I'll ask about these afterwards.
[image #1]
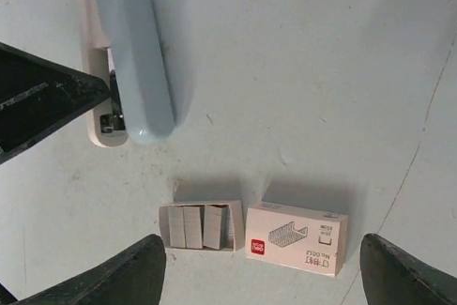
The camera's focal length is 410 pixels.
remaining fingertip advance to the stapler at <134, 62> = 0.13 m
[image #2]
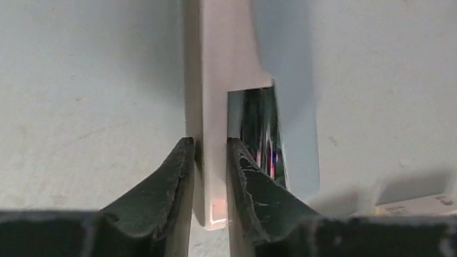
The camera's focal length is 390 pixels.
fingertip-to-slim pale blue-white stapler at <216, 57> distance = 0.04 m
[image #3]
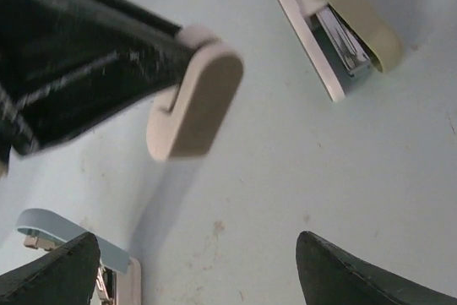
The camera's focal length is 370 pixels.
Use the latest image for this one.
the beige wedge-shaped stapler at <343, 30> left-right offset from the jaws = right: 0.10 m
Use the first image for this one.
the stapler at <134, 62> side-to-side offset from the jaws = left: 0.08 m
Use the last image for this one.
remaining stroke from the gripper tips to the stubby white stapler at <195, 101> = 0.05 m
